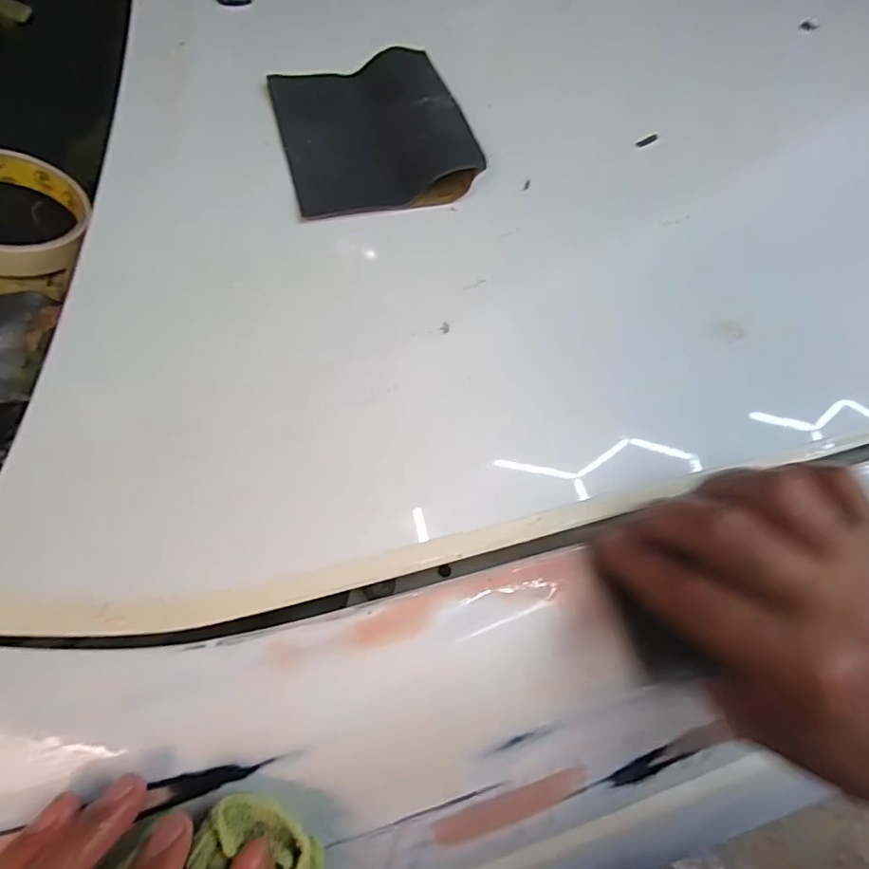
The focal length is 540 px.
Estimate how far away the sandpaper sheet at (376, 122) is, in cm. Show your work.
Opposite edges: (286, 159), (466, 118)
Actual size ≈ 11.4 cm
Apparent size = √((466 - 286)² + (159 - 118)²) = 185 px
Distance from the camera = focal length · actual size / apparent size = 540 · 11.4 / 185 = 33.3 cm
